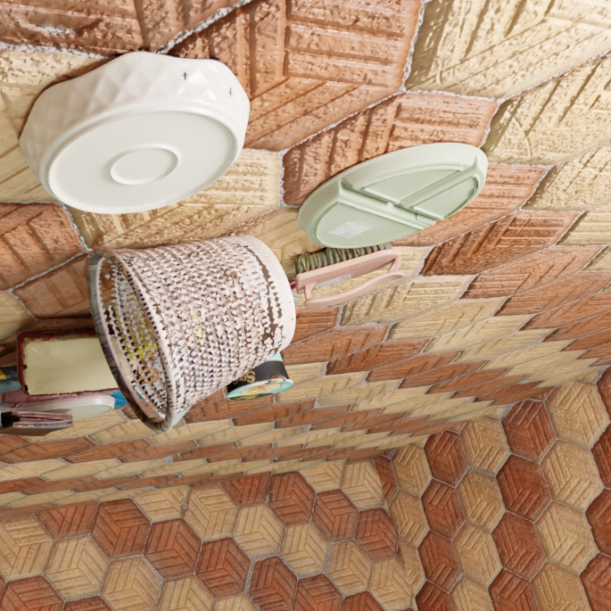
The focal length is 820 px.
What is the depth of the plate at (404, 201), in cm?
97.9
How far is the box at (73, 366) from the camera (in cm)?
115.2
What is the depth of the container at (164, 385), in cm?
137.9
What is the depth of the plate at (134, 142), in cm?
71.6
